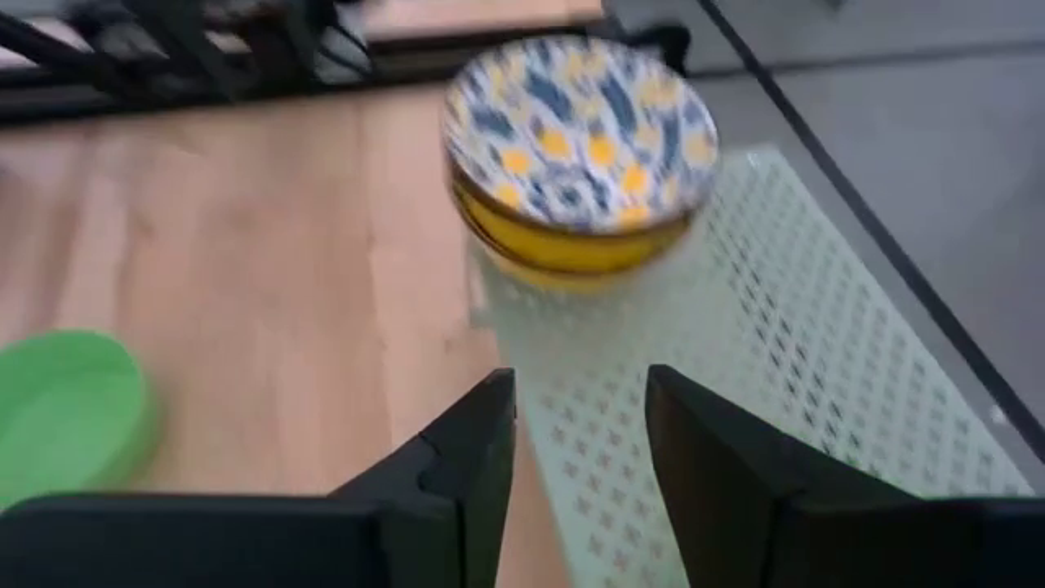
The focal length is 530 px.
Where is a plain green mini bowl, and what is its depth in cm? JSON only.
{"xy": [77, 407], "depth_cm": 36.3}
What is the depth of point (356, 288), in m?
0.43
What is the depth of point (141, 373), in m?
0.33
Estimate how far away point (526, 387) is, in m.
0.25
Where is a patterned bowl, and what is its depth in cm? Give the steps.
Position in the image: (582, 138)
Opposite edges: (444, 143), (714, 167)
Apparent size = sqrt((714 - 444)^2 + (167 - 143)^2) = 271 px
Real size ≈ 11.2 cm
Distance from the camera = focal length * real size / apparent size = 530 * 11.2 / 271 = 21.9 cm
